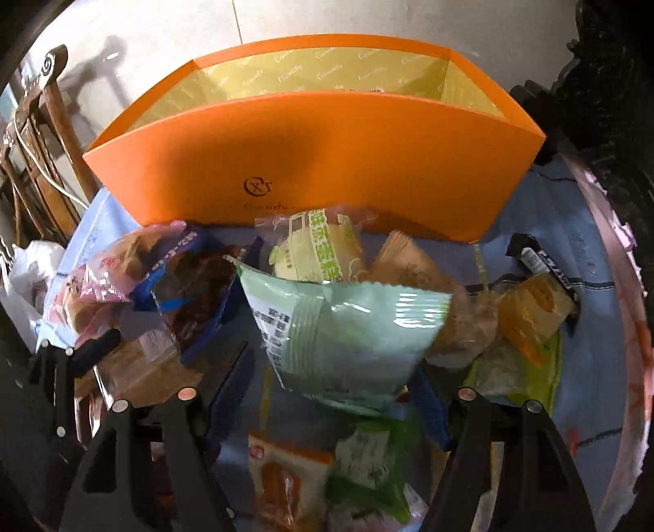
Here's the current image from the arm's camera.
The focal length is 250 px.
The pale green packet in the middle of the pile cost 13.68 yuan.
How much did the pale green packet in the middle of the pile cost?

13.68 yuan

Tell me how far into the scene the orange-and-white packet at x=286, y=483 sits, measured from the camera. A rough figure will do.

4 inches

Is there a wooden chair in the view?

Yes, part of a wooden chair is visible at the left.

the depth at the spot at x=315, y=250? A rough figure will do.

5 inches

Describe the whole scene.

A pile of assorted wrapped snacks lies on a blue cloth-covered surface, with a large open container behind it. Two black gripper jaws reach in from the bottom, and part of a wooden chair stands on a pale floor at the left.

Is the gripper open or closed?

The gripper is open, with its two black jaws spread apart.

